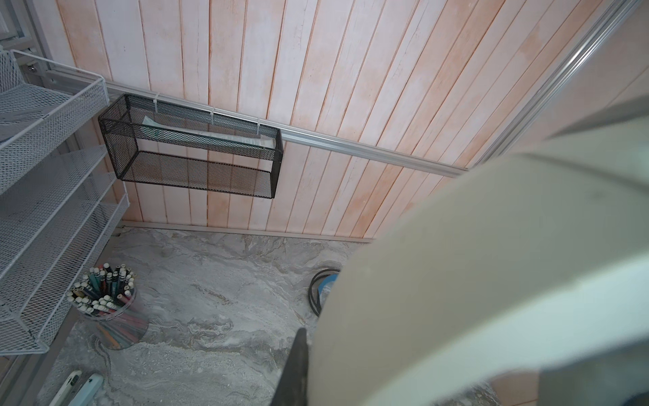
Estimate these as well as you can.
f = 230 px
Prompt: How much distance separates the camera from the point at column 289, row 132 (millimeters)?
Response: ~601 millimeters

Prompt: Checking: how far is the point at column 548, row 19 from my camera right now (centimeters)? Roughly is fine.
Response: ~57 centimeters

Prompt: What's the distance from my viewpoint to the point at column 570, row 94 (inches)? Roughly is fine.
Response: ~25 inches

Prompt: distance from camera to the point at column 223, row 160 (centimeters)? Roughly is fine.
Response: ~65 centimeters

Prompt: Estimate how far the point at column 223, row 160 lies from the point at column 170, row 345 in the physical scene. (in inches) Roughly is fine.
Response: ~18 inches

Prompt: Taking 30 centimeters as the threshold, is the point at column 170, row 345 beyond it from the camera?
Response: Yes

